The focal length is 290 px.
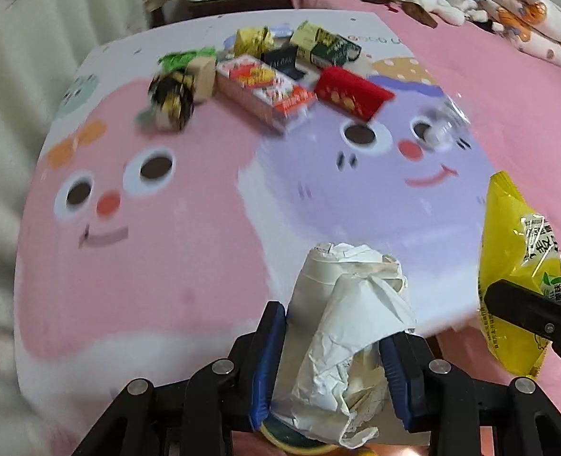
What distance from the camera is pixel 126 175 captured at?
28.9 centimetres

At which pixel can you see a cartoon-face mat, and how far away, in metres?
(184, 247), 0.252 metres

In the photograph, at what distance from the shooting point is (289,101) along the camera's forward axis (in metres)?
0.291

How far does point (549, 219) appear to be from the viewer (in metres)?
0.451

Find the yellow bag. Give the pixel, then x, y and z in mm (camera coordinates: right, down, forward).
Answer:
(516, 238), at (104, 4, 100)

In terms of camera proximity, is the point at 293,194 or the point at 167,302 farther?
the point at 293,194

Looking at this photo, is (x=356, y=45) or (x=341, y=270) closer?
(x=341, y=270)

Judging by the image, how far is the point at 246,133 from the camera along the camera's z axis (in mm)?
314

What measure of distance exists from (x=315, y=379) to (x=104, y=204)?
0.932 feet

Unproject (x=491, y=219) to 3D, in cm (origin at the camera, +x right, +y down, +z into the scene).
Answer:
(9.7, -0.5, 11.0)

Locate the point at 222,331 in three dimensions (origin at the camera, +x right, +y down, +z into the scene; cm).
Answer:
(-4.8, 8.1, 22.1)

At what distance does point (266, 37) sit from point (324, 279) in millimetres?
361

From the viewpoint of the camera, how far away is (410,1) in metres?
0.839

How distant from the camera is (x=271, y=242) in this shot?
10.02 inches

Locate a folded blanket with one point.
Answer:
(526, 19)

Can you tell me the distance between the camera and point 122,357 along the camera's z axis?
0.679 feet

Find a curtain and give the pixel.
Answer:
(32, 33)

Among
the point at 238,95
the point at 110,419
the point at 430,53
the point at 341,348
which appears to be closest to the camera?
the point at 110,419

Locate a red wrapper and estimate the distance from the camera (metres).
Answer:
[355,93], 0.320 metres

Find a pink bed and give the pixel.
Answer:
(530,115)

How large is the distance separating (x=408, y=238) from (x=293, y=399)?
212 millimetres

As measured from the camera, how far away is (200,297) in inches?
9.15

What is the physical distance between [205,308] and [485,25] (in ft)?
5.631
